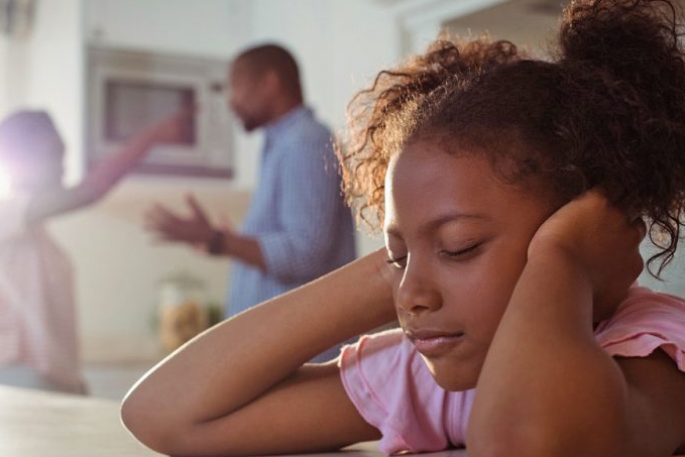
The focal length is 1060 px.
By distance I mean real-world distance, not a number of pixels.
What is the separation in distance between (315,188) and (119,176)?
0.83 metres

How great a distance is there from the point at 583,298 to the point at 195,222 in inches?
64.2

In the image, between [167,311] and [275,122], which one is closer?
[275,122]

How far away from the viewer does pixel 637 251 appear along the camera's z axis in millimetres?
757

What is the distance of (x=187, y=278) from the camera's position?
4.22 m

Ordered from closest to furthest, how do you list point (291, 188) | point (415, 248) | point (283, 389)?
point (415, 248)
point (283, 389)
point (291, 188)

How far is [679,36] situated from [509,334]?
35cm

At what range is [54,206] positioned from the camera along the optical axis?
8.54 feet

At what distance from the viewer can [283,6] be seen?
160 inches

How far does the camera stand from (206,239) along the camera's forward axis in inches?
86.3

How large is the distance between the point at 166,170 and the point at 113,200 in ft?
0.79

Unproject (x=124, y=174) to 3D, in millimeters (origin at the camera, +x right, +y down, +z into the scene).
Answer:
(-571, -143, 2772)

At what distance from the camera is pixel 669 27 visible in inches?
32.2

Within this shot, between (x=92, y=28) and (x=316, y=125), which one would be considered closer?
(x=316, y=125)

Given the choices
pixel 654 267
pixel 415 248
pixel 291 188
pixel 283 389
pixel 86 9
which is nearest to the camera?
pixel 415 248

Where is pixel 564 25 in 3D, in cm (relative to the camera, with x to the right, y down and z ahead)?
(17, -16, 83)

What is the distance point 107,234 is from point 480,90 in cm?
348

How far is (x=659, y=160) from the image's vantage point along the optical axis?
743 millimetres

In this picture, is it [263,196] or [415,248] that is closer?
[415,248]

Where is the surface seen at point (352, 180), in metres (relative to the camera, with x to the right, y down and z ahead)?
(0.01, -0.05, 1.03)

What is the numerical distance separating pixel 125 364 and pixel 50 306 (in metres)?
1.29

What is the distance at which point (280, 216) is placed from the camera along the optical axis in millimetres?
2196

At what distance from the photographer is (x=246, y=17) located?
4.25 metres
